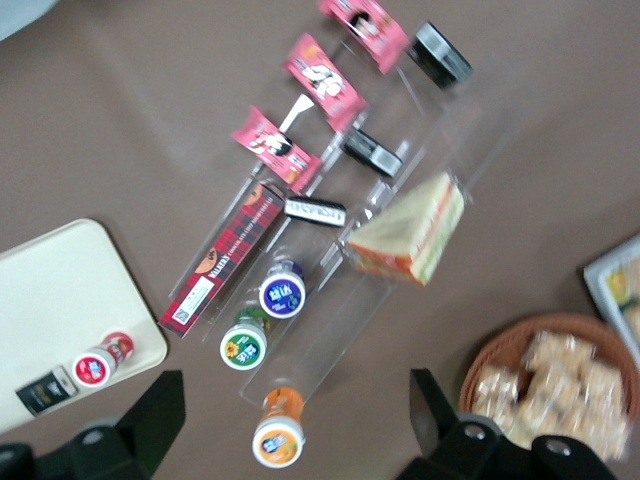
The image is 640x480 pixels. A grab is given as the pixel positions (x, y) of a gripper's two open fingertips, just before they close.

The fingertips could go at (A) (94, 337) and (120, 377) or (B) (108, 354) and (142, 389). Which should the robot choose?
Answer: A

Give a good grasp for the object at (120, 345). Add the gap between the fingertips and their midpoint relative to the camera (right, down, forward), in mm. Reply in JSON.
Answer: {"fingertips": [[84, 343], [120, 377]], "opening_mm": 75, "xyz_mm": [-341, 185, 588]}

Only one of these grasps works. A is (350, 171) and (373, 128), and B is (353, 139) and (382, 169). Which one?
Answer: A

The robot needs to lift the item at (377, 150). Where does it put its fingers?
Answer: [[356, 172], [380, 136]]

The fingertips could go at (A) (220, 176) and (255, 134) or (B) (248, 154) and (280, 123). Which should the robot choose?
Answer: B

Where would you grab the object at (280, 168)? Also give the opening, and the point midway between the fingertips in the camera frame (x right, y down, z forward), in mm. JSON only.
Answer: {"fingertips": [[254, 160], [293, 133]], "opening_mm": 68, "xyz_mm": [-73, -134, 554]}

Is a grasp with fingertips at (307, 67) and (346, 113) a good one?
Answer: No

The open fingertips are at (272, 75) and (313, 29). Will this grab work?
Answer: No

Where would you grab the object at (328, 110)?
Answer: [[306, 103], [341, 69]]

